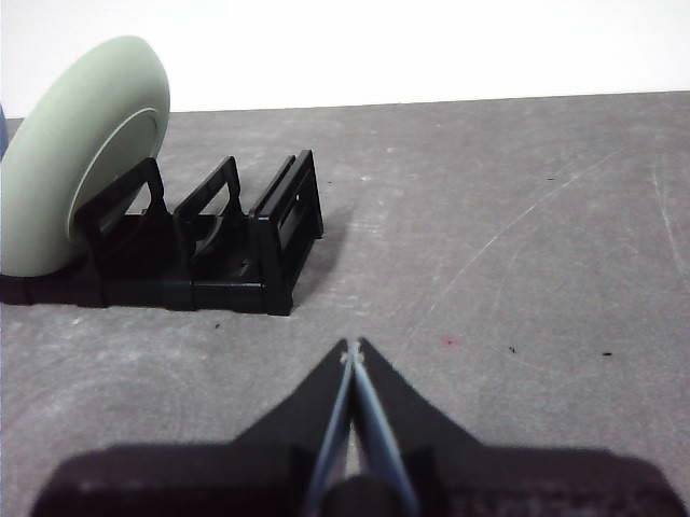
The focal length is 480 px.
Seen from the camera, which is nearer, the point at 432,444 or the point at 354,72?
the point at 432,444

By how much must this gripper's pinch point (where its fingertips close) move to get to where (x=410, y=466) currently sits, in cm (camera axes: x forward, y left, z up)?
(-6.5, -0.8, -0.4)

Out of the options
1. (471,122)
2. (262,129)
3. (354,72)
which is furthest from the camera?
(354,72)

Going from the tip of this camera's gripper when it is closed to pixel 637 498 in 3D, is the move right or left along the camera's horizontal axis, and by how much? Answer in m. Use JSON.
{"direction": "right", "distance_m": 0.031}

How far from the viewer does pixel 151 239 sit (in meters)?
0.41

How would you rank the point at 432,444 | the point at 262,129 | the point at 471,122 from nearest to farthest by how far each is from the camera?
the point at 432,444 → the point at 471,122 → the point at 262,129

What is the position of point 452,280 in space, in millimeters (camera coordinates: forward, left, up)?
(359, -73, -17)

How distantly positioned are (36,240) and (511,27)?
2.097 ft

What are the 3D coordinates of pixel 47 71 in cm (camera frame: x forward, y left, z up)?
(83.0, 52.1, 31.7)

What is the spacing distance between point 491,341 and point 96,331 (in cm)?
27.1

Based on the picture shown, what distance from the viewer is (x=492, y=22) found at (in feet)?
2.23

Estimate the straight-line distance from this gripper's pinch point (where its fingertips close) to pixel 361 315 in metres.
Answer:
0.20

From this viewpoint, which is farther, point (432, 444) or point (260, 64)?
point (260, 64)

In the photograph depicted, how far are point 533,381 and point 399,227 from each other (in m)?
0.20

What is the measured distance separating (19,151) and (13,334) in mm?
151

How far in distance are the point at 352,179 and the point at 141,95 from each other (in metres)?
0.24

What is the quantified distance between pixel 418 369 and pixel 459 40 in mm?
570

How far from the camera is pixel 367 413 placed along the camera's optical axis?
0.331 ft

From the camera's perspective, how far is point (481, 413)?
0.846 feet

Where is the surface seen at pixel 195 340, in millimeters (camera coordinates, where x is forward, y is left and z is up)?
(329, 107, -57)

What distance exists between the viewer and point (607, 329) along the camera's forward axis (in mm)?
301

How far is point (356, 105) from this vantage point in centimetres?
76.9

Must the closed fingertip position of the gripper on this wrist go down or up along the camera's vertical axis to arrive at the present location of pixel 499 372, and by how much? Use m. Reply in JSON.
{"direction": "down", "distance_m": 0.041}

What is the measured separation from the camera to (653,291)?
1.071 feet

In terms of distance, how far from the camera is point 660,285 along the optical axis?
33.1cm

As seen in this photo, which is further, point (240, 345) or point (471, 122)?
point (471, 122)

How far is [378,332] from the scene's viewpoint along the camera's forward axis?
1.046ft
